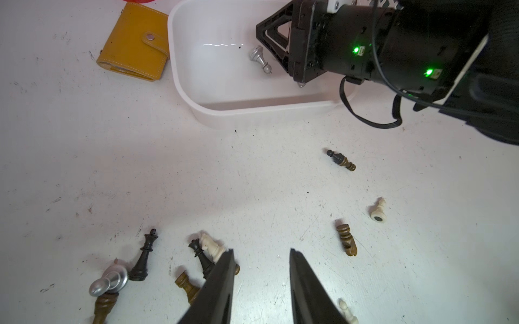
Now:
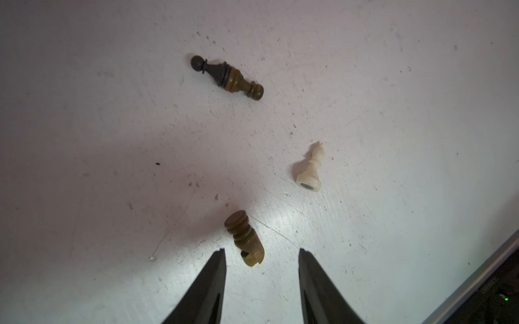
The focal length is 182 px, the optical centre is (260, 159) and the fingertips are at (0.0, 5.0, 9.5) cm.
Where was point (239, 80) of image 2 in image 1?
[346, 161]
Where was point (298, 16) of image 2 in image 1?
[368, 135]
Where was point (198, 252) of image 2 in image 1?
[321, 242]
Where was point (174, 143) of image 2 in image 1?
[314, 184]
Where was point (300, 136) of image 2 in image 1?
[371, 192]
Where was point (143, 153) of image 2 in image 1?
[302, 186]
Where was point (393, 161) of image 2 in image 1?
[429, 218]
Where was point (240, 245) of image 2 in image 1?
[345, 241]
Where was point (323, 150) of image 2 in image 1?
[385, 201]
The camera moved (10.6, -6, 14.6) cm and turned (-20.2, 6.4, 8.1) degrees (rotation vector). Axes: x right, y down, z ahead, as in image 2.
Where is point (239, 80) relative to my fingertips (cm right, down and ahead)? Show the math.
Same point in image 1: (346, 161)
Lens distortion: small
With the camera's turn undone = (346, 161) rotated by (20.2, -6.4, -8.1) degrees = (322, 84)
Shift in x = 322 - 239 = 83 px
Pixels from centre = 322 - 260 = 62 px
Depth = (focal length * move right - pixels from centre * move ahead) / shift = (182 * 10.6 - 62 * 14.6) / 83 = (1929.2 - 905.2) / 83 = 1024 / 83 = 12.3 cm
Right of the camera ~ -1.4 cm
Down from the camera ~ -5.0 cm
Offset = (right, down, depth) - fingertips = (-1.4, -5.0, 12.3) - (0.0, 5.0, 9.5) = (-1.4, -10.0, 2.8) cm
Between the fingers? no
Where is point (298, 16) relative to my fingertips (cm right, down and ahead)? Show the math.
Same point in image 1: (368, 135)
Lens distortion: small
With the camera's turn undone = (368, 135) rotated by (20.2, -6.4, -8.1) degrees = (345, 52)
Shift in x = 345 - 298 = 47 px
Pixels from centre = 345 - 260 = 85 px
Depth = (focal length * move right - pixels from centre * move ahead) / shift = (182 * 10.6 - 85 * 14.6) / 47 = (1929.2 - 1241) / 47 = 688.2 / 47 = 14.6 cm
Right of the camera ~ 3.1 cm
Down from the camera ~ -10.8 cm
Offset = (right, down, depth) - fingertips = (3.1, -10.8, 14.6) - (0.0, 5.0, 9.5) = (3.1, -15.8, 5.1) cm
Between the fingers? no
